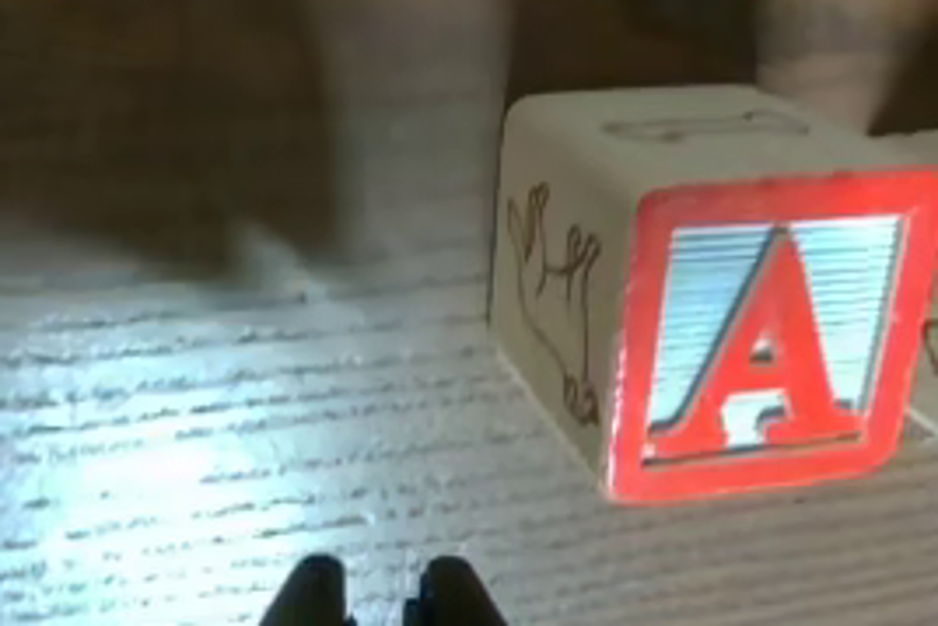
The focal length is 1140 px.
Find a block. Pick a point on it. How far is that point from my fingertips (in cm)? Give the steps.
Where the fingertips would meet: pixel (362, 622), depth ~ 9.5 cm
Block: pixel (719, 232), depth ~ 9.3 cm
Forward = object depth - fingertip depth = 9.3 - 9.5 = -0.2 cm
Right of the fingertips ~ 2.9 cm
Down from the fingertips ~ -3.3 cm
Straight-line distance = sqrt(forward**2 + right**2 + down**2) = sqrt((-0.2)**2 + 2.9**2 + (-3.3)**2) = 4.4 cm
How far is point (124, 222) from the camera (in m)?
0.111
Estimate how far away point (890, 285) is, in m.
0.099
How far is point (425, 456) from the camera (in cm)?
12.9
